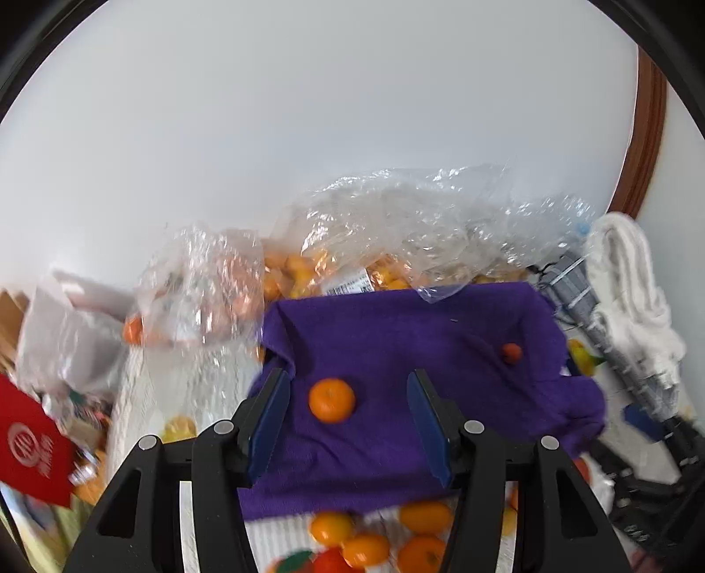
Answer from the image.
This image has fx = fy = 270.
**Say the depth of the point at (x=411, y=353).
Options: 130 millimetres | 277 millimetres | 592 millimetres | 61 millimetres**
277 millimetres

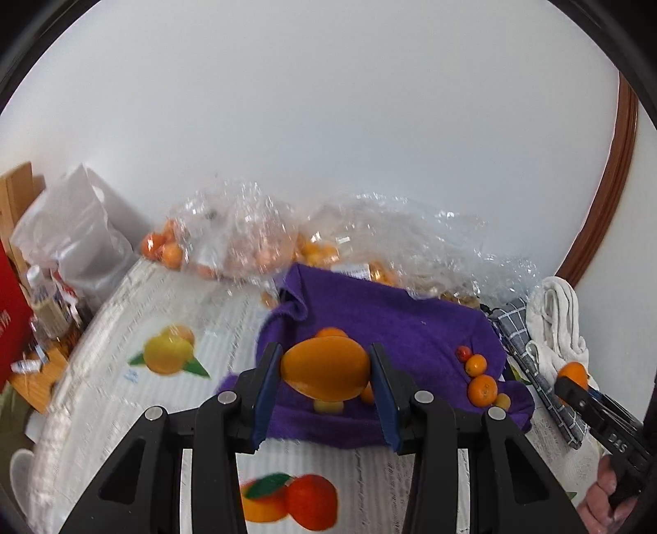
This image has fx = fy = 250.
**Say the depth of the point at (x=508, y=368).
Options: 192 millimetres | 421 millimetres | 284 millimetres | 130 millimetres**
284 millimetres

